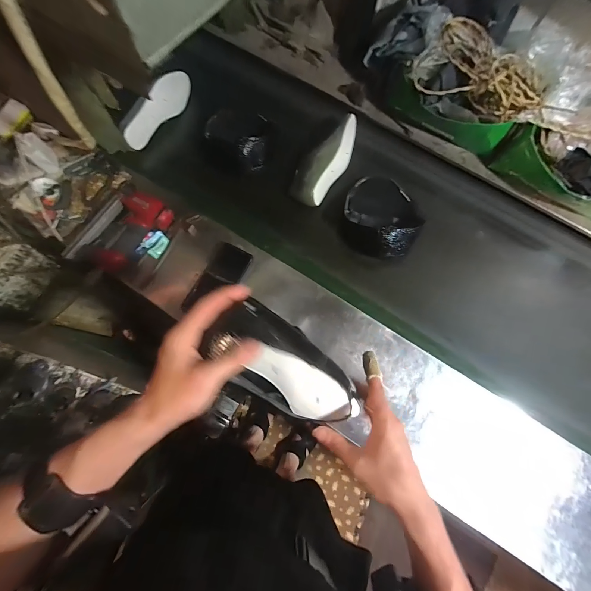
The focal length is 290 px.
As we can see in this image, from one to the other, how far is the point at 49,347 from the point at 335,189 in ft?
2.594

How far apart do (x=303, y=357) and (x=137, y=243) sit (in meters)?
0.469

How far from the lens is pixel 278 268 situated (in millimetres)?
629

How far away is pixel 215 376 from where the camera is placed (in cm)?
27.0

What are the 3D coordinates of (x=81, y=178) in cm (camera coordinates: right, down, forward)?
(-47.5, -26.0, 64.2)

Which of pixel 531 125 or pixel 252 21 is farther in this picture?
pixel 252 21

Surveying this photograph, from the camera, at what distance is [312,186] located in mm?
646

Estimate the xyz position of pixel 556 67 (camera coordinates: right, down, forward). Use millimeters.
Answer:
(553, -483, 613)

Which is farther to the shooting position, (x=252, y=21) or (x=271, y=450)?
(x=271, y=450)

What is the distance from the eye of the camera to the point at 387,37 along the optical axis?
0.693 meters

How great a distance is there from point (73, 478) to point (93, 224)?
530mm

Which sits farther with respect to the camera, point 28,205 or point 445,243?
point 445,243

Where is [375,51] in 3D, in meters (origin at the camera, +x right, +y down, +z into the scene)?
(0.199, -0.608, 0.722)

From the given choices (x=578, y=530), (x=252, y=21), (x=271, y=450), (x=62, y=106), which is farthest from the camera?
(x=271, y=450)

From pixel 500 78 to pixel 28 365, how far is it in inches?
45.18

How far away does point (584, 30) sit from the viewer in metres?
0.610

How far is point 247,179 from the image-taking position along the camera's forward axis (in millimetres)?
689

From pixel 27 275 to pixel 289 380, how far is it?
0.910 meters

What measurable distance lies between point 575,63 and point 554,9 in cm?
12.1

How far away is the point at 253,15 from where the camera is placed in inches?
32.28

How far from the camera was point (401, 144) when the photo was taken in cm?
79.2

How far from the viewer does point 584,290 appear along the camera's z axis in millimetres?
733

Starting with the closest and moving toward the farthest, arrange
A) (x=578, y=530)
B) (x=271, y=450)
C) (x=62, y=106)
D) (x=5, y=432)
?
(x=62, y=106) → (x=578, y=530) → (x=5, y=432) → (x=271, y=450)
